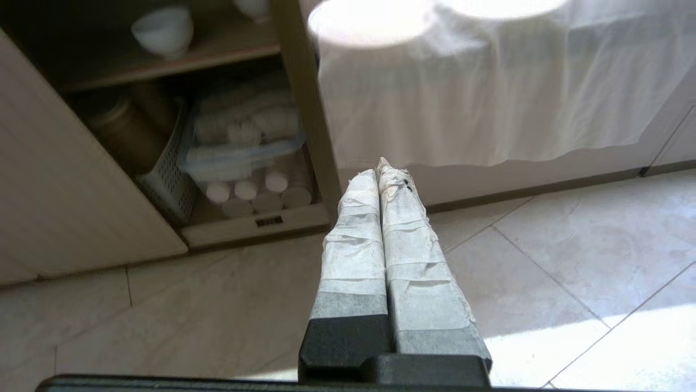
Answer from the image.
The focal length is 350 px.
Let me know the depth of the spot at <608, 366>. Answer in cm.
68.1
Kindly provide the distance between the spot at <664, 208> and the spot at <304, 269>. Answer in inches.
38.3
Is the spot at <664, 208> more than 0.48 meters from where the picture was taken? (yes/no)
yes
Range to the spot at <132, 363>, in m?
0.819
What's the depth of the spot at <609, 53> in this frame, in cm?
65.8
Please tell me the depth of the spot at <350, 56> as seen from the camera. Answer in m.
0.633
